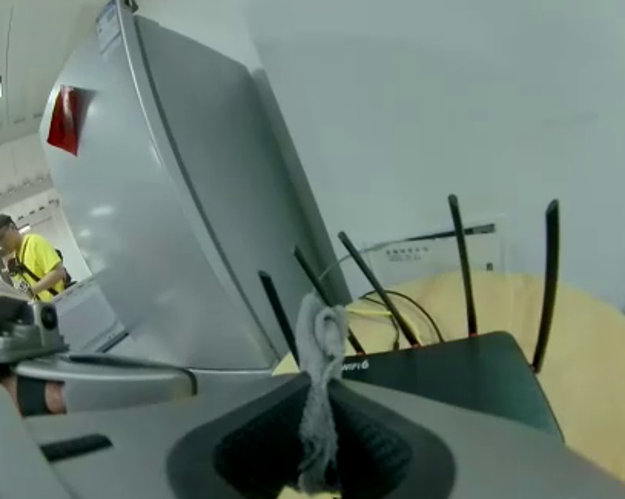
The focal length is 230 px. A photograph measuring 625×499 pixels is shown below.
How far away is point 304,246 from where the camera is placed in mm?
818

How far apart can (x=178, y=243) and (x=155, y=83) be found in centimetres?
30.6

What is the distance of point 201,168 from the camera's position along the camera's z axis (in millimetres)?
417

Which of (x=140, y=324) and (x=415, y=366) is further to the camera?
(x=140, y=324)

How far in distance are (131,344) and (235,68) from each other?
3.417 ft

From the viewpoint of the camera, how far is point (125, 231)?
419 millimetres

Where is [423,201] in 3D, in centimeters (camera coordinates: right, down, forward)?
(25.0, -10.9, 48.9)

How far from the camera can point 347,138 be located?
1.659ft

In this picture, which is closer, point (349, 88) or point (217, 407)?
point (217, 407)

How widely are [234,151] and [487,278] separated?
64.6cm

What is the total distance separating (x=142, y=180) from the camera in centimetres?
35.8

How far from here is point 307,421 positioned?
95 mm

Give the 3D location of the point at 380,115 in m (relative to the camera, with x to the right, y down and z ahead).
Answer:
(0.145, -0.292, 0.454)

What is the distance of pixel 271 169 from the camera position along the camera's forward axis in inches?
27.79

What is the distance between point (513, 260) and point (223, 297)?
0.639m

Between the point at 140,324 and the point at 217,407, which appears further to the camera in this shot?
the point at 140,324

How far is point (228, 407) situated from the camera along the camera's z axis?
0.220 feet

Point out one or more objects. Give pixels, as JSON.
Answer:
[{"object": "tabletop", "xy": [622, 393]}]
